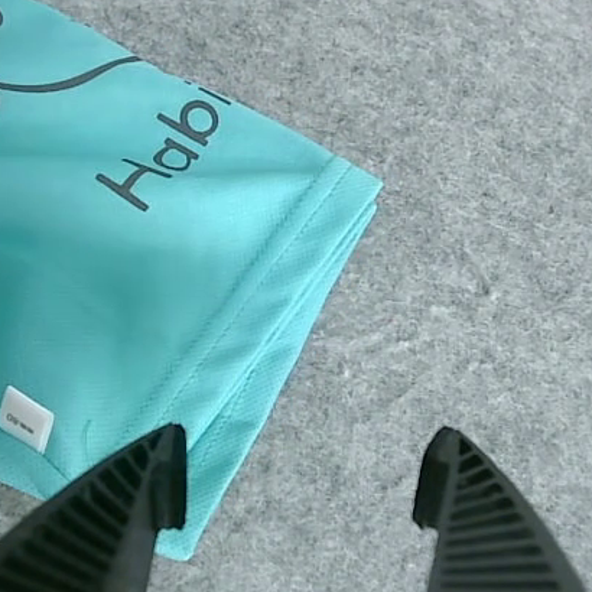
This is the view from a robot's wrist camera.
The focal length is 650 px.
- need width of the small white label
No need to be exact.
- 1cm
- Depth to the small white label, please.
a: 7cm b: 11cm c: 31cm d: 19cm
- d
